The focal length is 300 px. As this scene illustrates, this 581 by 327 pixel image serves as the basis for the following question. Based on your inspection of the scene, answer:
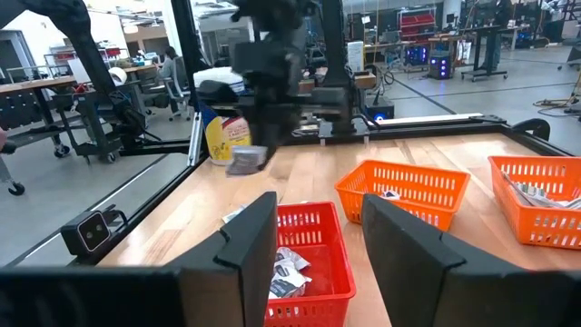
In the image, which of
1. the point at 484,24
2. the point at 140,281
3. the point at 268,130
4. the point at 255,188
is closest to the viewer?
the point at 140,281

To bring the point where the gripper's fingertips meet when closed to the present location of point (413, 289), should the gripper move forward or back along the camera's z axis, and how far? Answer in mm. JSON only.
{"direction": "back", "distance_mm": 41}

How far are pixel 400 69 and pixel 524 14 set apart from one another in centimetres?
187.3

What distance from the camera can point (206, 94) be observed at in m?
0.372

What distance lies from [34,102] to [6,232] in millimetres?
1784

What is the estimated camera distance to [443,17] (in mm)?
3935

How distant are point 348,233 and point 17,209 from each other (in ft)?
9.104

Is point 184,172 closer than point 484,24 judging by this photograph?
Yes

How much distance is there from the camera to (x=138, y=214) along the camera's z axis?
511 mm

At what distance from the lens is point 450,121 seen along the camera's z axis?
32.58 inches

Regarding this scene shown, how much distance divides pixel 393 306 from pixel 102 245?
47.1cm

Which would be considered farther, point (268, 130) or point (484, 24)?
point (484, 24)

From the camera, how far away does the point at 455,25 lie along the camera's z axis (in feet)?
13.065

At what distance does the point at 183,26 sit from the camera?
2.347 feet

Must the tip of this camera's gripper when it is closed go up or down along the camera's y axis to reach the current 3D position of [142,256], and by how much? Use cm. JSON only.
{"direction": "down", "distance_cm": 11.2}

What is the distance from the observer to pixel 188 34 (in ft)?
2.373

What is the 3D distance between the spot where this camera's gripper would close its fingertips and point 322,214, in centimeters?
26.8

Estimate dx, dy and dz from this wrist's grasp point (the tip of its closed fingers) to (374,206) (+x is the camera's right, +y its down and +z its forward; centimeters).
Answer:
(1.5, -0.6, -1.9)

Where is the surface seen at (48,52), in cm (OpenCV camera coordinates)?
(-271.6, -125.7, 324.6)

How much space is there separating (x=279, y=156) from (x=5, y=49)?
395.4cm

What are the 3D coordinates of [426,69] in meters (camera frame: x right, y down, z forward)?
(1.977, -1.398, 4.285)

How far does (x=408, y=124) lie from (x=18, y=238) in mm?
2308

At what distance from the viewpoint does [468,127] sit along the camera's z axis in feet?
2.528

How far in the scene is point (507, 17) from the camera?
395.1 centimetres

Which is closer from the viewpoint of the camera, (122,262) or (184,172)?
(122,262)

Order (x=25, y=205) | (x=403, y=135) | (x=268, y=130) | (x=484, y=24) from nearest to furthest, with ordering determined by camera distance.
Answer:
1. (x=268, y=130)
2. (x=403, y=135)
3. (x=25, y=205)
4. (x=484, y=24)

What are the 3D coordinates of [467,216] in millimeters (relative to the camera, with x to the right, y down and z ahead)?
(255, 75, 421)
